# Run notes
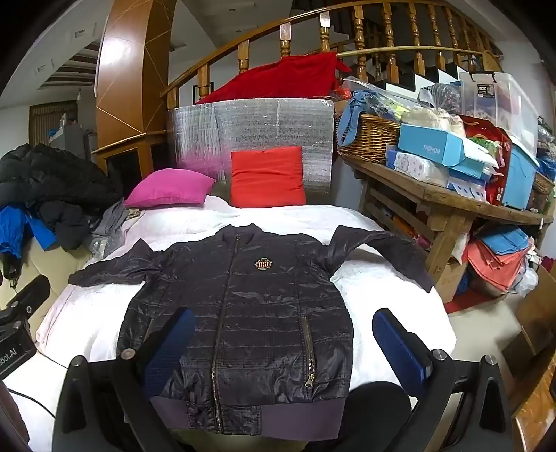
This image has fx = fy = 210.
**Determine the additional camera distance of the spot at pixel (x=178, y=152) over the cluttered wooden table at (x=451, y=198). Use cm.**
about 62.8 centimetres

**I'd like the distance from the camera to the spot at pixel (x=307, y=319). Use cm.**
about 42.2 centimetres

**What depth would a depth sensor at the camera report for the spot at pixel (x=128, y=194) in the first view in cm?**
about 94.4 centimetres

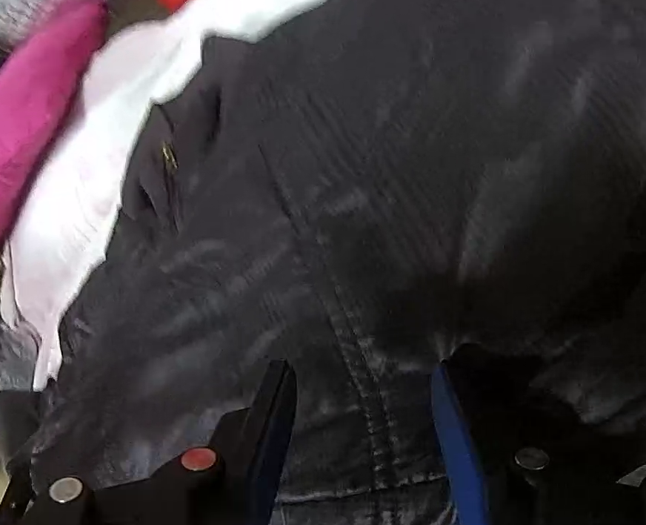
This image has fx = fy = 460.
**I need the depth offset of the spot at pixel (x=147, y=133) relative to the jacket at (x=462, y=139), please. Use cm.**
about 23.1 centimetres

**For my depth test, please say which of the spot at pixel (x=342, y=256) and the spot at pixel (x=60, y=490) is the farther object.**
the spot at pixel (x=342, y=256)

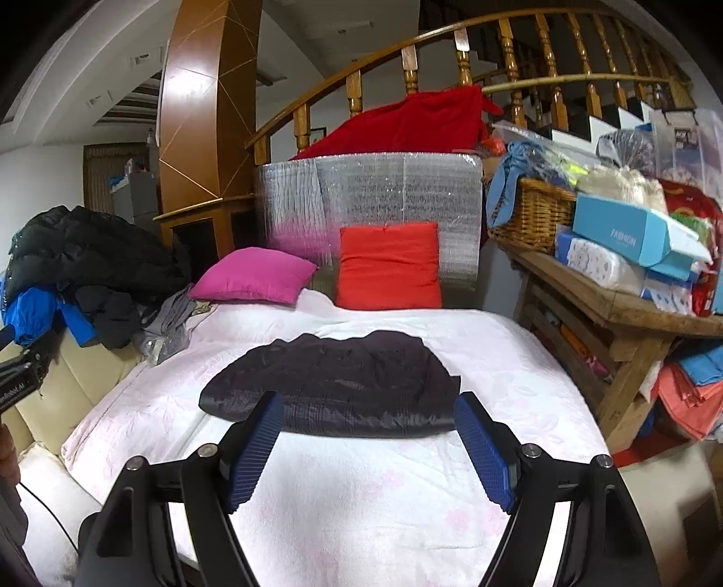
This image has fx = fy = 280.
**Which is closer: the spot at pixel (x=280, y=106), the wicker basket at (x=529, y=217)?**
the wicker basket at (x=529, y=217)

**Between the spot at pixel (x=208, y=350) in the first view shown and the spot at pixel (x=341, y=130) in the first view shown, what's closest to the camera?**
the spot at pixel (x=208, y=350) in the first view shown

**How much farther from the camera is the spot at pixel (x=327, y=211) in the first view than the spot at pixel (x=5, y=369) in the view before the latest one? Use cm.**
38.3 centimetres

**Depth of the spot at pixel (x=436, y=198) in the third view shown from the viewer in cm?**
about 105.2 centimetres

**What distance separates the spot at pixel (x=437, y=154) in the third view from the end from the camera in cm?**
about 49.3 centimetres

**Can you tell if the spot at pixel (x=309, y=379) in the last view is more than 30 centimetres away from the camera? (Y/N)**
Y

